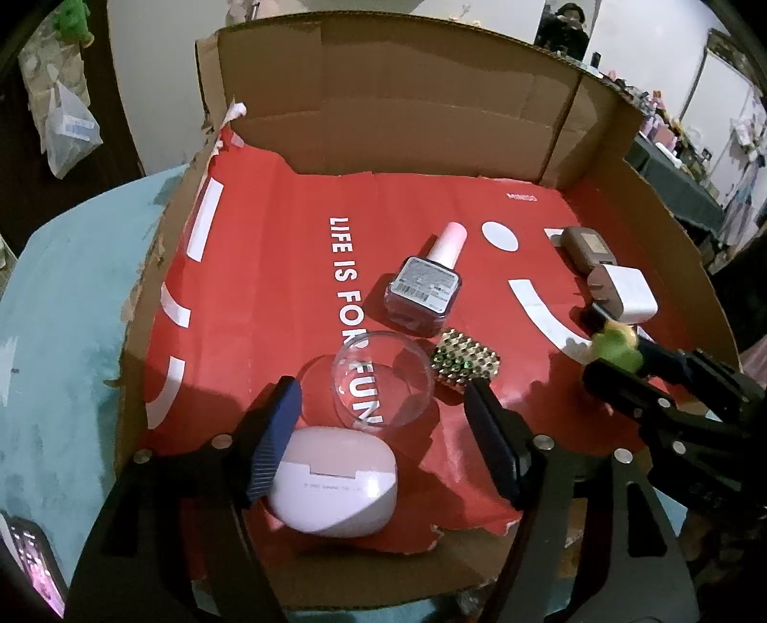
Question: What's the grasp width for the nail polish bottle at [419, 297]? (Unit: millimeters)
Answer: 32

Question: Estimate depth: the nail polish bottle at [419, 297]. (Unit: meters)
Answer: 0.144

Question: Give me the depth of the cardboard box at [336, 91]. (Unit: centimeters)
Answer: 16.4

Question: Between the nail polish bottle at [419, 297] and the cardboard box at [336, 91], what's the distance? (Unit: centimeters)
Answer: 15.4

